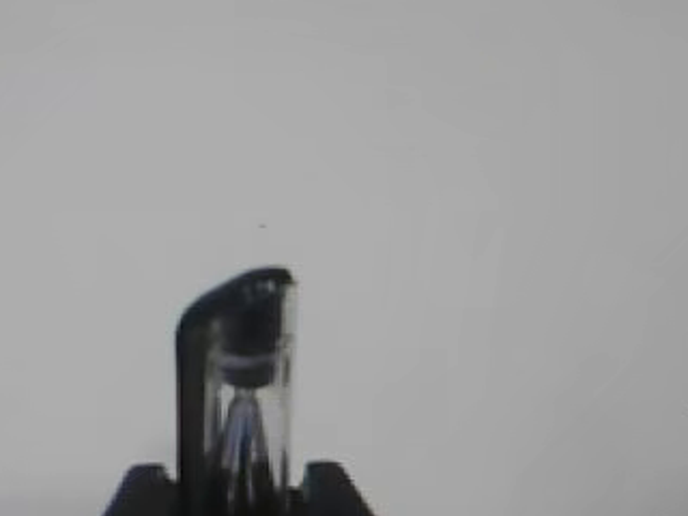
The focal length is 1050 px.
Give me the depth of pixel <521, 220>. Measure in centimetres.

39.5 cm

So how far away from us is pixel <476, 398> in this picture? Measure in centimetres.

33.4 cm

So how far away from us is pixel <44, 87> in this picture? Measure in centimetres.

49.6 cm

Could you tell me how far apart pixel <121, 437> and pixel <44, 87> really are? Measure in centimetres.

22.7 cm

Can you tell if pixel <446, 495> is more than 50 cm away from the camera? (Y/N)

N

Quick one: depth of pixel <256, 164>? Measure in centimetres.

43.4 cm

